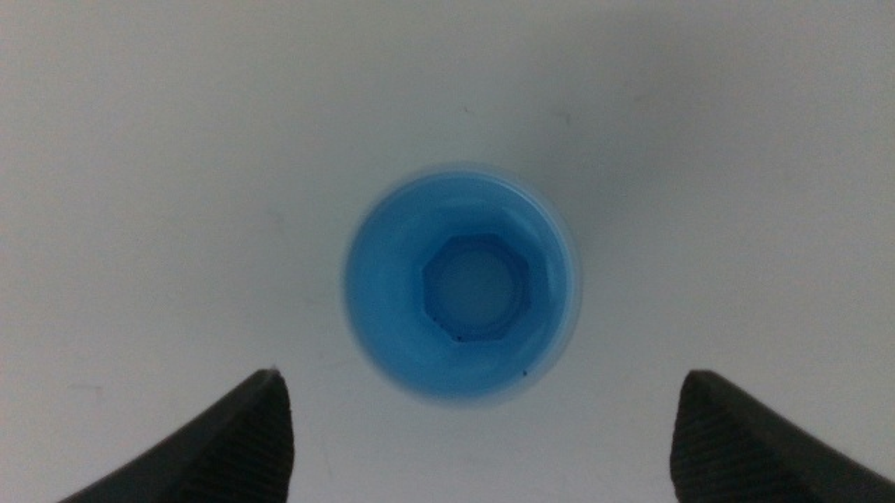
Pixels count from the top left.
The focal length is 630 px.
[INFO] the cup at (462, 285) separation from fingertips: 0.14 metres.
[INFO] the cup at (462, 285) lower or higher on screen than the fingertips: Higher.
